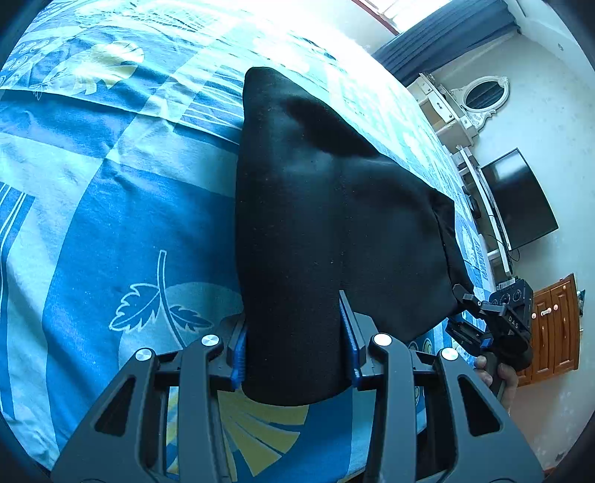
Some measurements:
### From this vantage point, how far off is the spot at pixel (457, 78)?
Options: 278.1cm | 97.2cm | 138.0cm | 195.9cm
195.9cm

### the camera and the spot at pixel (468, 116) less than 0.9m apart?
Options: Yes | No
No

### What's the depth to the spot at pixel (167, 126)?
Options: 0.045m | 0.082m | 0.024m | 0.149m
0.149m

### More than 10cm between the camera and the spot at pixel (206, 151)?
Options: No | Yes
Yes

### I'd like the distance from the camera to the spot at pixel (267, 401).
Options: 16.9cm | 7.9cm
7.9cm

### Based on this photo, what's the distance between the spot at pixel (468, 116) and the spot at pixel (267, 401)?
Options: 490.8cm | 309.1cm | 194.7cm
309.1cm

